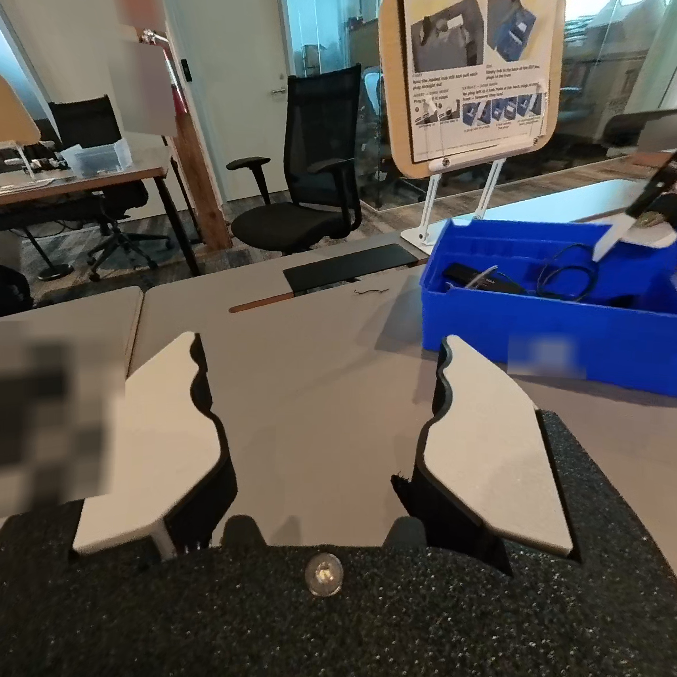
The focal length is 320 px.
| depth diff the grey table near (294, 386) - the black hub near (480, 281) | -0.09 metres |
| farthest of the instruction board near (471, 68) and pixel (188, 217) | pixel (188, 217) |
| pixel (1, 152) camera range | 1.37 metres |
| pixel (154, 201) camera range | 3.38 metres |
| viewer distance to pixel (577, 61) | 3.38 metres |
